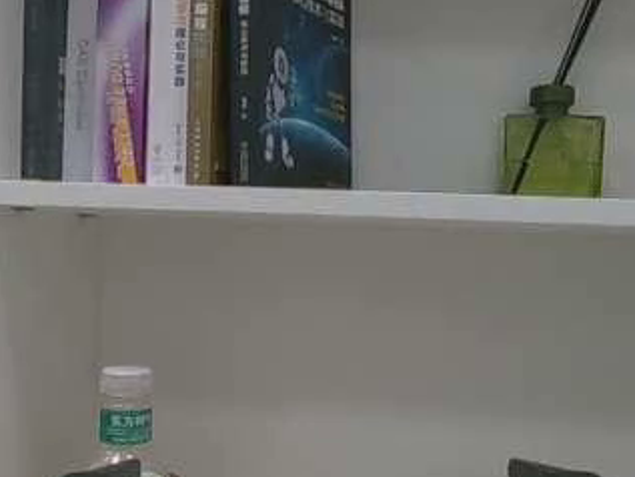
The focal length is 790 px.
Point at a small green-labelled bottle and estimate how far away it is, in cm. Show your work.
Position in the image: (565, 167)
Edges: (504, 138), (604, 142)
Span in pixels = √((604 - 504)² + (142 - 138)²) = 100 px
Real span ≈ 9.0 cm
Depth = focal length · real span / span in pixels = 790 · 9.0 / 100 = 71.1 cm
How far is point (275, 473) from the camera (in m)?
0.815
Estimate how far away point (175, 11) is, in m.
0.610
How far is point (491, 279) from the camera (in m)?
0.778
